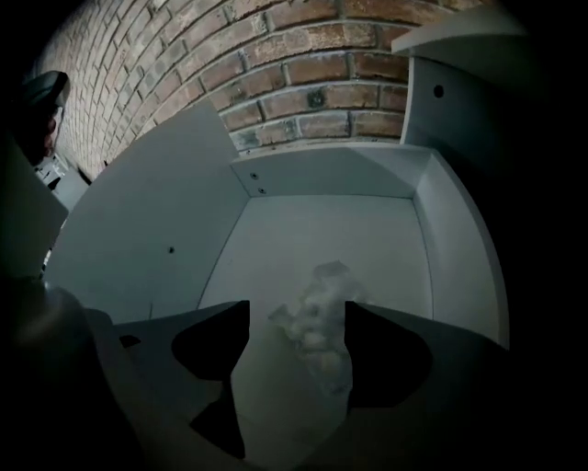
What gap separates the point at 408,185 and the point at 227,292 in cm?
28.7

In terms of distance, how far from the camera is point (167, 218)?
0.416 feet

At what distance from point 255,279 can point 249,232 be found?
0.078 meters

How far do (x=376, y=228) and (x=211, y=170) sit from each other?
24.1 centimetres

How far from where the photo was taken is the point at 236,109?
0.248 metres

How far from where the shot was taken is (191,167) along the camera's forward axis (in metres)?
0.147

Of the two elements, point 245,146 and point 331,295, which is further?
point 245,146

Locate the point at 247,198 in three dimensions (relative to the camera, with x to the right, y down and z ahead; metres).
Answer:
(-0.090, -0.069, 0.254)

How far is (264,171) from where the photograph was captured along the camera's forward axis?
0.205 metres

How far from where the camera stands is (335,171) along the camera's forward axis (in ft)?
0.579

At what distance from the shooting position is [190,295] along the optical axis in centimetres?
15.4

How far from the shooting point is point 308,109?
232mm

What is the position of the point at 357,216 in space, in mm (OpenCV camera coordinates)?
(85, -24, 177)

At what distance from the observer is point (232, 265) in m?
0.188

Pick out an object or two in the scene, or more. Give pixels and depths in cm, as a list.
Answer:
- drawer (317, 176): 19.0 cm

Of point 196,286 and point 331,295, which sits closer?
point 331,295

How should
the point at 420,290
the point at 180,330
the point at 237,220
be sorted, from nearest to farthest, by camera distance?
the point at 180,330 < the point at 420,290 < the point at 237,220

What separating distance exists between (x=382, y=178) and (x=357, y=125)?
172 mm
